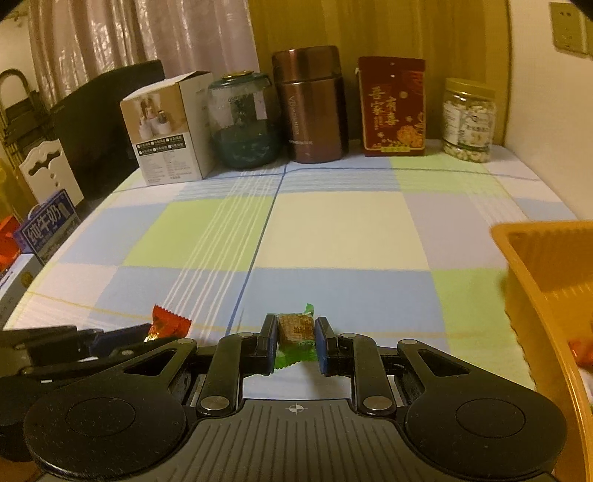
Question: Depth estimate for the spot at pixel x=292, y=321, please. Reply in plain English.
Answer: The camera is separated from the spot at pixel x=292, y=321 by 138 mm.

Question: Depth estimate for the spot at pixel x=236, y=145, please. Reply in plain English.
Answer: The camera is separated from the spot at pixel x=236, y=145 by 425 mm.

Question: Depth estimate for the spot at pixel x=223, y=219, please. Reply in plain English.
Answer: The camera is separated from the spot at pixel x=223, y=219 by 350 mm.

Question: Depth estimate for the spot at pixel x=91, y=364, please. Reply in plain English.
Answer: The camera is separated from the spot at pixel x=91, y=364 by 104 mm.

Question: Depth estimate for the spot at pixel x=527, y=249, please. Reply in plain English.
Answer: The camera is separated from the spot at pixel x=527, y=249 by 163 mm.

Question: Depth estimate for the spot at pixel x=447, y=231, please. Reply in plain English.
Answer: The camera is separated from the spot at pixel x=447, y=231 by 271 mm.

